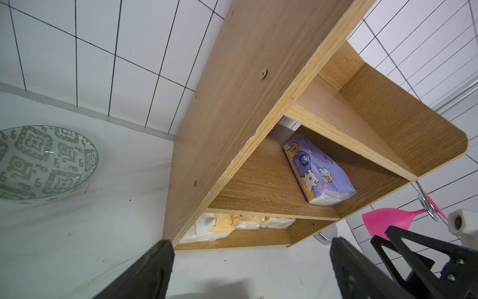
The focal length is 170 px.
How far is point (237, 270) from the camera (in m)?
0.341
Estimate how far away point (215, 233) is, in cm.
29.8
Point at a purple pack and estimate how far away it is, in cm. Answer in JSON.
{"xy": [324, 181], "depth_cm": 30.8}
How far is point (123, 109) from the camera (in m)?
0.400
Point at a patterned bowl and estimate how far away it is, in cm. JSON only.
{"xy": [48, 157], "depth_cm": 26.7}
